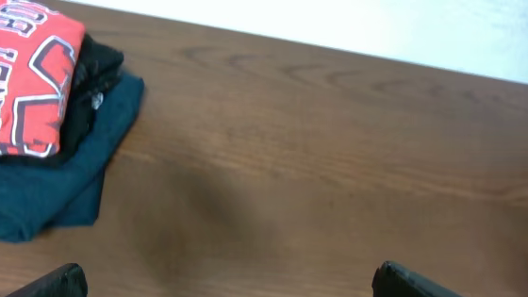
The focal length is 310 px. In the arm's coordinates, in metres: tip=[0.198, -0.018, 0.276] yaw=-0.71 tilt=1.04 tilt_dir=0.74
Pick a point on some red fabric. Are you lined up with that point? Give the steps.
Red fabric: at (4, 42)
Spot straight below the gripper: below the picture
Offset right in the picture ~ -0.215 m
Offset up in the picture ~ 0.259 m
Picture right, in the arm's axes = (cos(yaw), sin(yaw)) = (cos(-0.71), sin(-0.71)) = (0.758, -0.652)
Picture up, in the arm's axes = (-sin(yaw), cos(yaw)) = (0.652, 0.758)
Move = offset right * picture right + offset up * picture up = -0.215 * (0.758, -0.652) + 0.259 * (0.652, 0.758) = (0.006, 0.337) m
Target = tip + move = (0.198, -0.018) + (0.006, 0.337) = (0.204, 0.319) m
Distance to move = sqrt(0.006**2 + 0.337**2) = 0.337 m
Lined up (within 0.02 m)? 0.337 >= 0.02, so no
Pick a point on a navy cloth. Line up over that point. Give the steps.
Navy cloth: at (12, 199)
Spot straight below the gripper: below the picture
Offset right in the picture ~ -0.183 m
Offset up in the picture ~ 0.117 m
Picture right, in the arm's axes = (cos(yaw), sin(yaw)) = (cos(-0.71), sin(-0.71)) = (0.758, -0.652)
Picture up, in the arm's axes = (-sin(yaw), cos(yaw)) = (0.652, 0.758)
Move = offset right * picture right + offset up * picture up = -0.183 * (0.758, -0.652) + 0.117 * (0.652, 0.758) = (-0.062, 0.208) m
Target = tip + move = (0.198, -0.018) + (-0.062, 0.208) = (0.136, 0.190) m
Distance to move = sqrt((-0.062)**2 + 0.208**2) = 0.217 m
Lined up before moving (within 0.02 m)? 0.217 >= 0.02, so no
